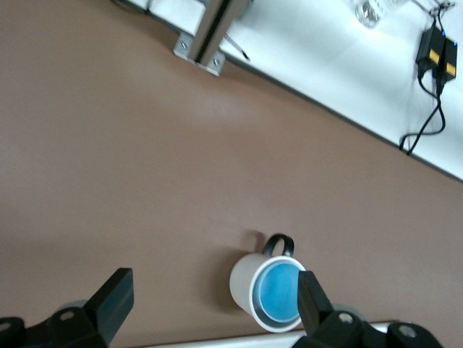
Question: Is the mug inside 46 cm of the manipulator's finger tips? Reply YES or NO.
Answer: YES.

